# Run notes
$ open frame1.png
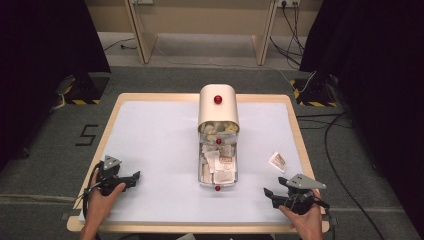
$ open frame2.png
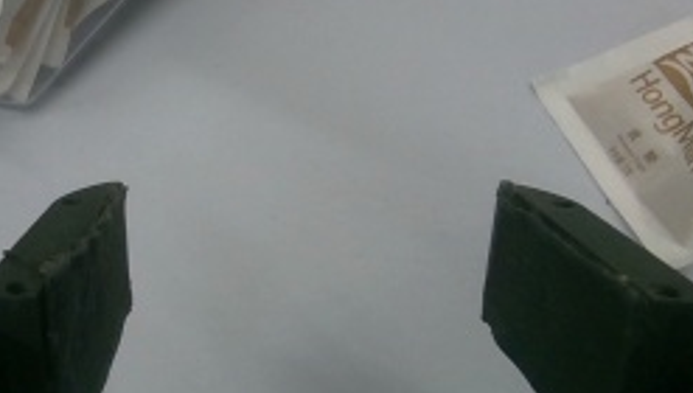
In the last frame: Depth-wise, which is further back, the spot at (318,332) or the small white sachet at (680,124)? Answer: The small white sachet at (680,124) is deeper.
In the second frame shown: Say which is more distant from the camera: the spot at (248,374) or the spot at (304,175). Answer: The farther one is the spot at (304,175).
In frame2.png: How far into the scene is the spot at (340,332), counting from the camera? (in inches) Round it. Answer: 6 in.
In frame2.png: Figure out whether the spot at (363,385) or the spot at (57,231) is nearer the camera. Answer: The spot at (57,231) is in front.
